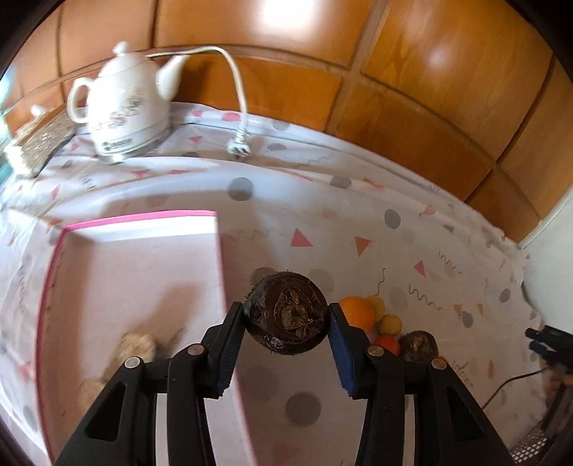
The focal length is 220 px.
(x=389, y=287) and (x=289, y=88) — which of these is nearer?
(x=389, y=287)

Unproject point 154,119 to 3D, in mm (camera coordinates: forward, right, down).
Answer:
(251, -199, -197)

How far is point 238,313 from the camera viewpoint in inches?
4.07

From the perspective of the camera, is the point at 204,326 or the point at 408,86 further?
the point at 408,86

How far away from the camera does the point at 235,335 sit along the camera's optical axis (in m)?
0.09

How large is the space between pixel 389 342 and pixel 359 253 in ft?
0.37

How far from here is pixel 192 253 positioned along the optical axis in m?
0.20

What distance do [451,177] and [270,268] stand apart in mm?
441

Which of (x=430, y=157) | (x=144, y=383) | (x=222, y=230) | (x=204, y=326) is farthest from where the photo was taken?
(x=430, y=157)

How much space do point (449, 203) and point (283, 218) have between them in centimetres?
39.5

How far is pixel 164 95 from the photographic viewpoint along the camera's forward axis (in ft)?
0.77

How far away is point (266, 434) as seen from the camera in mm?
124

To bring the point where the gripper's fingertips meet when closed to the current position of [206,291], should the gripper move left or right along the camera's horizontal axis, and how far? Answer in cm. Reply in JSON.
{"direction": "left", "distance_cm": 6.7}

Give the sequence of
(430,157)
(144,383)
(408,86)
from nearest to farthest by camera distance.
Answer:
(144,383) < (408,86) < (430,157)

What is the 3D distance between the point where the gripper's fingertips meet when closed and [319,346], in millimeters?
75

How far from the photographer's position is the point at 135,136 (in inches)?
9.54

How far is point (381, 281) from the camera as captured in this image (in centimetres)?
23.6

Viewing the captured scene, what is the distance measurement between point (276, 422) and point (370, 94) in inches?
17.63

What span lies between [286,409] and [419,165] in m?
0.46

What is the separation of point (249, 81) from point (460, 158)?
435 millimetres

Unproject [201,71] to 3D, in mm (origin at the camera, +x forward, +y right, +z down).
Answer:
(276, -148, -316)

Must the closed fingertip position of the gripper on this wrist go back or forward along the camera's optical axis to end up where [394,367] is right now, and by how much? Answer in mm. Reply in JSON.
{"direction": "back", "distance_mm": 67}

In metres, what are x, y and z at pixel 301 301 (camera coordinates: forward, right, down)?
(0.106, 0.008, 0.026)

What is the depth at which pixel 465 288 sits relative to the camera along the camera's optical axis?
0.888ft

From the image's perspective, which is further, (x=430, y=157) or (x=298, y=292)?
(x=430, y=157)

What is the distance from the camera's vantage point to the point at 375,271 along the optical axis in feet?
0.80

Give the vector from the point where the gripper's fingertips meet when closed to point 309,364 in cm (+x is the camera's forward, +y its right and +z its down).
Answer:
(3.6, 2.1, 6.2)
